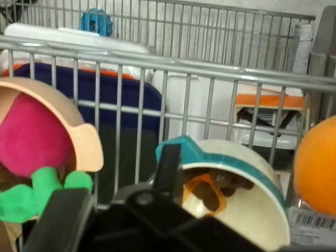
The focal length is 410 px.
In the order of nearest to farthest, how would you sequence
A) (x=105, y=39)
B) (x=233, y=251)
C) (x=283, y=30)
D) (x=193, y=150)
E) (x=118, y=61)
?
(x=233, y=251) → (x=193, y=150) → (x=118, y=61) → (x=105, y=39) → (x=283, y=30)

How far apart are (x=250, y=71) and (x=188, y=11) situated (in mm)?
705

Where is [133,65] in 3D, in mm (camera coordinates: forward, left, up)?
(360, 30, 53)

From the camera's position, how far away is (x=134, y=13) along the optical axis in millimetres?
1059

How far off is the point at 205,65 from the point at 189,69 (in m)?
0.014

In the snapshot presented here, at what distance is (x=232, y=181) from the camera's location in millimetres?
334

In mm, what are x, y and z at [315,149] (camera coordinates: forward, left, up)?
(290, -109, -18)

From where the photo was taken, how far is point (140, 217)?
10.9 cm

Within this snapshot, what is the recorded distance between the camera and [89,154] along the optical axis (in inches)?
12.88

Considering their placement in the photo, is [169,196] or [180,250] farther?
[169,196]

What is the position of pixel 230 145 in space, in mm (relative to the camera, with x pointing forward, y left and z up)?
(336, -53, -17)

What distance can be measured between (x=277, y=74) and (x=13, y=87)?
0.210 meters

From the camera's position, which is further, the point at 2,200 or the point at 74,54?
the point at 74,54

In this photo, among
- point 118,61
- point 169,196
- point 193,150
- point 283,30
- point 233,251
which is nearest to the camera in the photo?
point 233,251

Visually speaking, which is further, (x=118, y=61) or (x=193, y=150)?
(x=118, y=61)

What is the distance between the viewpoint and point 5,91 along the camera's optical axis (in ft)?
1.195

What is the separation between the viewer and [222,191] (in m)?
0.342

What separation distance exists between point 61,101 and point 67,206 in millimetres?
231

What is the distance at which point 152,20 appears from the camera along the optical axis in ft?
3.363

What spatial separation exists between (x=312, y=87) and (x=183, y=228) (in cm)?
26.0

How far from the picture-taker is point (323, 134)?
289 mm

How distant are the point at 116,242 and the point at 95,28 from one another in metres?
1.034

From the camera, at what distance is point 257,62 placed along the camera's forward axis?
3.252ft
